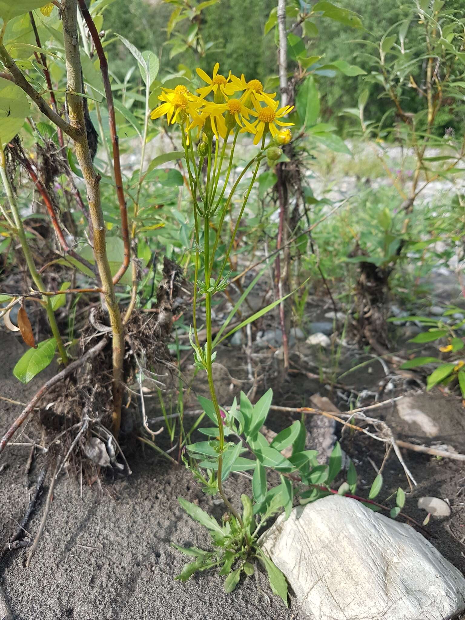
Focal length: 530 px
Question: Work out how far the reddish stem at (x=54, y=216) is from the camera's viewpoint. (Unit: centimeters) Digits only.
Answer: 53.8

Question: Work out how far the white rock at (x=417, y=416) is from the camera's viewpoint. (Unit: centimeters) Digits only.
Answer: 71.4

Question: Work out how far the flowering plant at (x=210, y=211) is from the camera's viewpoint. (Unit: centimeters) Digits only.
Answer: 37.0

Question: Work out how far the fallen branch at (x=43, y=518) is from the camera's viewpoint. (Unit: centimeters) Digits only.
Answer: 51.5

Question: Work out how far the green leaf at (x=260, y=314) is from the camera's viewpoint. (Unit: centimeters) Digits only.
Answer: 46.9

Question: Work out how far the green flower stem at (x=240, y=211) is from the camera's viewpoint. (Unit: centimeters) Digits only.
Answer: 37.5

